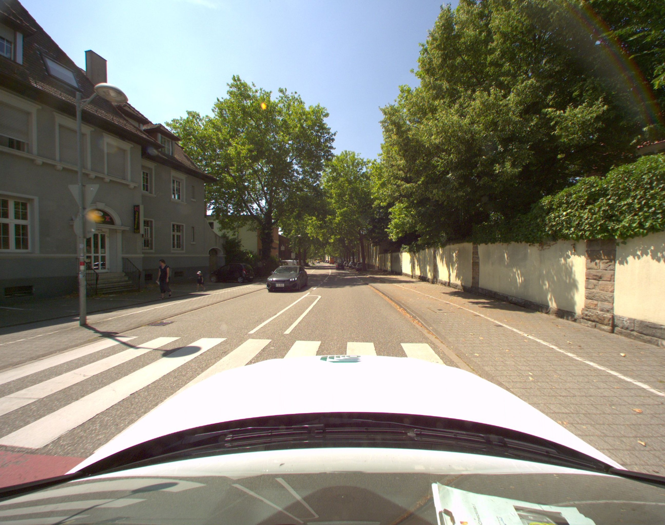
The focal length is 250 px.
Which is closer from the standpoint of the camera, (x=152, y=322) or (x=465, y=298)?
(x=152, y=322)

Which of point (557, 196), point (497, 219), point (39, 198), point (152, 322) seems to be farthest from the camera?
point (39, 198)

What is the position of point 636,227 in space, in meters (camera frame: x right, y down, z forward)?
(5.20, -0.57, 4.31)

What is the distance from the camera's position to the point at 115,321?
677 cm

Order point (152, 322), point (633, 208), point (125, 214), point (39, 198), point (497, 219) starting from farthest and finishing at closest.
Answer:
point (125, 214), point (39, 198), point (497, 219), point (152, 322), point (633, 208)

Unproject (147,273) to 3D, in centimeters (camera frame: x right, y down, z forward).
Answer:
(-1255, 81, 1644)

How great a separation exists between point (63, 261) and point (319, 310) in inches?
482

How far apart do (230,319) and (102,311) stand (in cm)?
524

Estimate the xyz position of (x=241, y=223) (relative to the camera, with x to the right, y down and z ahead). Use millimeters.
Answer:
(-11248, -4376, 29354)

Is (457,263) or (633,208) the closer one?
(633,208)

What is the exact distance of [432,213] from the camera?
37.6ft

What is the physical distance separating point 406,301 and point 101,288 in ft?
46.0

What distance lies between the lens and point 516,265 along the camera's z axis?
25.8 ft

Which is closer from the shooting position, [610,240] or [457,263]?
[610,240]

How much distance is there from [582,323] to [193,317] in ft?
31.7

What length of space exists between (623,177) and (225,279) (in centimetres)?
2099

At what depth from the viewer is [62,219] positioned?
438 inches

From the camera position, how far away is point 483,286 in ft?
32.7

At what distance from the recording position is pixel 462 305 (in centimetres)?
811

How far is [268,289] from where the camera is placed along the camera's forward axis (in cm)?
1512

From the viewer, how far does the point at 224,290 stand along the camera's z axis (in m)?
14.7

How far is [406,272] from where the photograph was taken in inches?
969

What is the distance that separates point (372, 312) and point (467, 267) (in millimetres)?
6359
